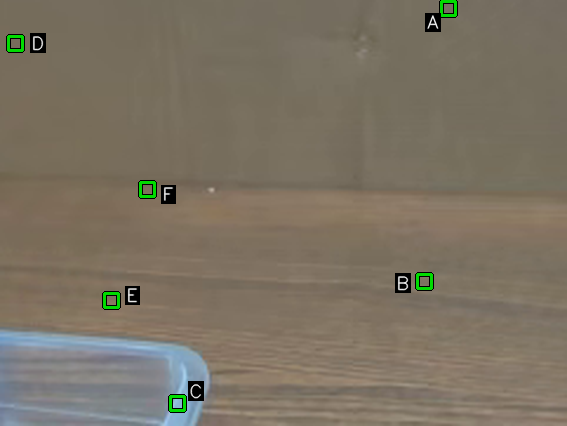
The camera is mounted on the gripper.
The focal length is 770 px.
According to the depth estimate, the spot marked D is 667 millimetres from the camera.
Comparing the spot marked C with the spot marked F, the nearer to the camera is the spot marked C.
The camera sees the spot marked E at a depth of 512 millimetres.
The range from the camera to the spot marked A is 574 millimetres.
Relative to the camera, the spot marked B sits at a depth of 513 millimetres.
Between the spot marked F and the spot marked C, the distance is 442 millimetres.
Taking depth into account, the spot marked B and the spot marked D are 413 millimetres apart.
